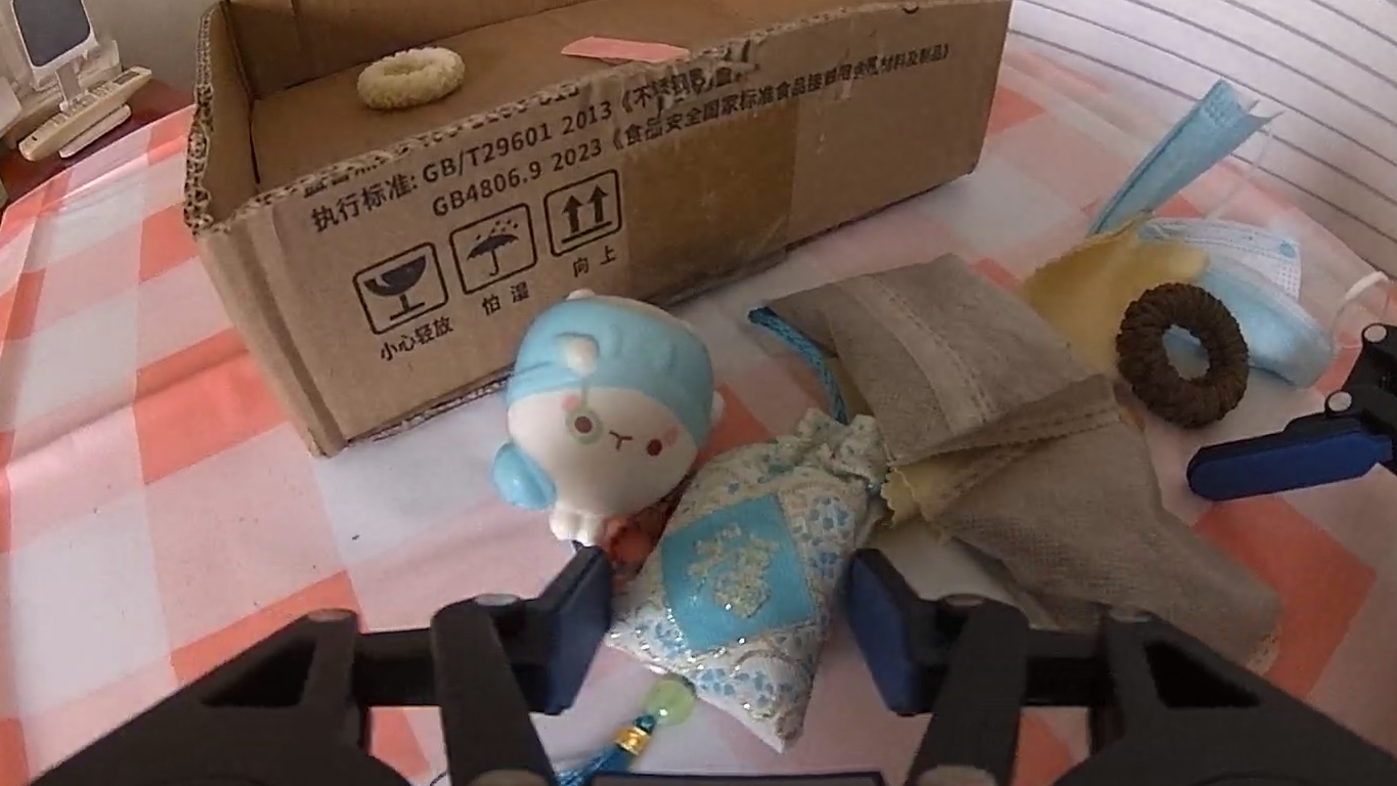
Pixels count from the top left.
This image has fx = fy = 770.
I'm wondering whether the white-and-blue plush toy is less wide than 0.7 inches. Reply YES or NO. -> NO
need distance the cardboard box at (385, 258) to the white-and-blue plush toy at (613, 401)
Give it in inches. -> 2.4 inches
